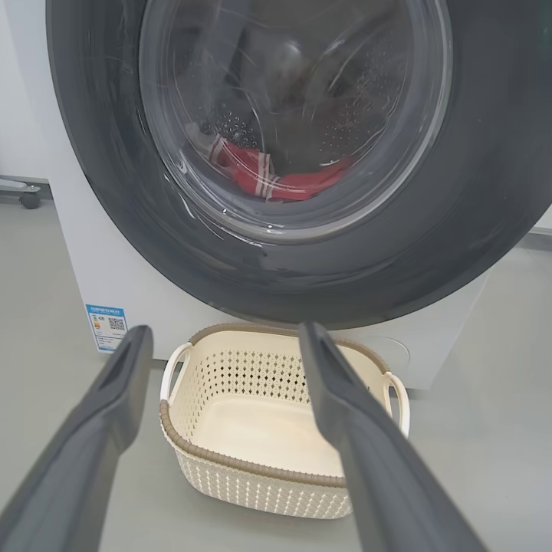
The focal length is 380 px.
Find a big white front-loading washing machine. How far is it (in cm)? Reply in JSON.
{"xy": [313, 150], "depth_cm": 48.0}
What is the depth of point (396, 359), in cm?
58.0
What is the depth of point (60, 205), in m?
0.506
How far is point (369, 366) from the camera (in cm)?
51.4
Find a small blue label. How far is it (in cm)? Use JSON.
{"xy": [109, 324], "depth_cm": 62.4}
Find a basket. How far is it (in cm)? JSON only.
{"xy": [255, 382], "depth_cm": 60.5}
